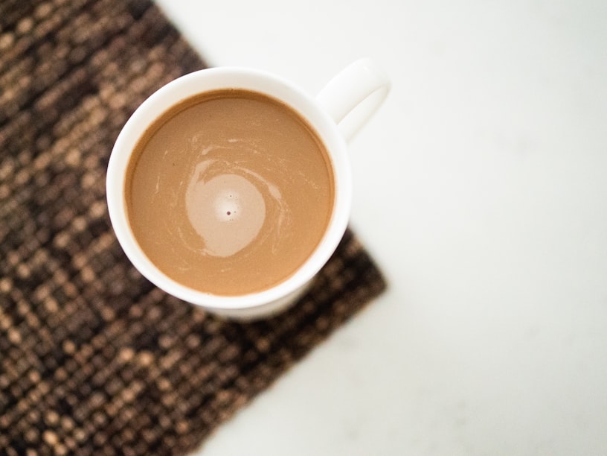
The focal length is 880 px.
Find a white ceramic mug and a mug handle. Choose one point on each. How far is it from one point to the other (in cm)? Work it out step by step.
White ceramic mug: pixel (326, 126), depth ≈ 32.3 cm
Mug handle: pixel (355, 95), depth ≈ 32.5 cm
Offset in the image plane ≈ 1.6 cm
Depth offset = 32.5 - 32.3 = 0.2 cm
Distance = √(offset in the image plane² + depth offset²) = √(1.6² + 0.2²) = 1.6 cm
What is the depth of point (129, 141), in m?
0.331
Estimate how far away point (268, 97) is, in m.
0.336
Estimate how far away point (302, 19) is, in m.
0.427
